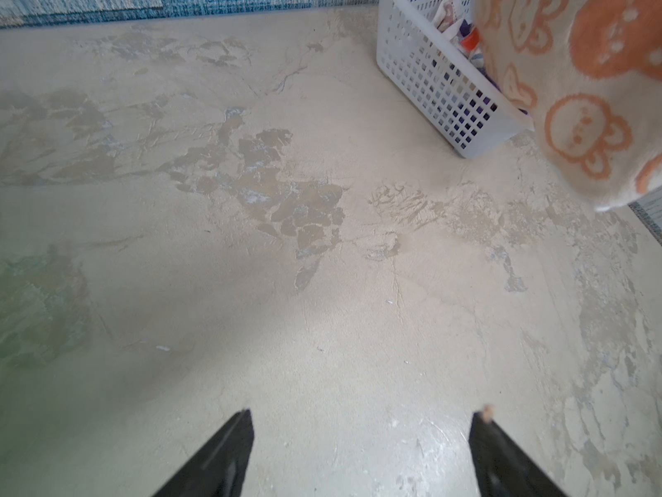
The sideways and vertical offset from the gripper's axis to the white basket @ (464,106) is 12 centimeters to the right and 7 centimeters up.
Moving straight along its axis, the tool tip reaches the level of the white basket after 29 centimeters.
